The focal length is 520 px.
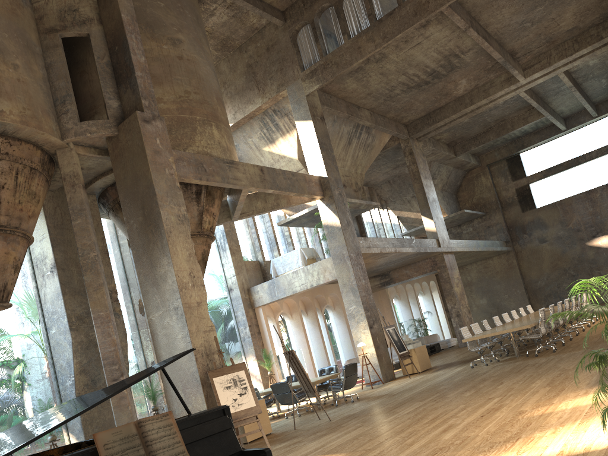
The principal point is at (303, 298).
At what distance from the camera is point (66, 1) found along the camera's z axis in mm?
10024

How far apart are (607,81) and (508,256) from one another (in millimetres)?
9364

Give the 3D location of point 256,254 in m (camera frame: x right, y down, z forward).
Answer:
(-1.74, -1.63, 19.23)

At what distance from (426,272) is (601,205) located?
11119mm

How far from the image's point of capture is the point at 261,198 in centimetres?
1542

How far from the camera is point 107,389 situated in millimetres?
2677

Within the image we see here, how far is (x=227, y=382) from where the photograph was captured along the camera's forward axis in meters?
8.96

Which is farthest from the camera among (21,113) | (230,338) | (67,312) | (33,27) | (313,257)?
(230,338)

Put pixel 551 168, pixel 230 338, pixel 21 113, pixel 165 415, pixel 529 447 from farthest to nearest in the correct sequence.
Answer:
1. pixel 230 338
2. pixel 551 168
3. pixel 21 113
4. pixel 529 447
5. pixel 165 415

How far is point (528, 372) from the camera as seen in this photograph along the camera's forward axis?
984 centimetres

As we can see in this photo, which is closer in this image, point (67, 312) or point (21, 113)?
point (21, 113)

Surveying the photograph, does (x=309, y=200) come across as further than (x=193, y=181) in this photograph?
Yes

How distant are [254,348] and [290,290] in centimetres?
244

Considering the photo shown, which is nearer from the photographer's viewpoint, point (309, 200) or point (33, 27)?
point (33, 27)

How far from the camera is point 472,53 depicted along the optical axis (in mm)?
16914

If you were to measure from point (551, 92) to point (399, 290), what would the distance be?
11.0 meters

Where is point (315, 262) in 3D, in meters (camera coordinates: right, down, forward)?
(0.40, -1.25, 17.95)

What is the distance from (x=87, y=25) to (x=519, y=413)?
10.3 meters

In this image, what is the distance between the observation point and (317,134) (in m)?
15.5

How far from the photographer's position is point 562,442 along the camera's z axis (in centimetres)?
496

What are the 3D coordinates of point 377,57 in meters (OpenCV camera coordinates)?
(2.19, -7.21, 15.59)

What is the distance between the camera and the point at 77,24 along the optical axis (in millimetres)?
10023

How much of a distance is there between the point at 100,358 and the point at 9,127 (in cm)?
516
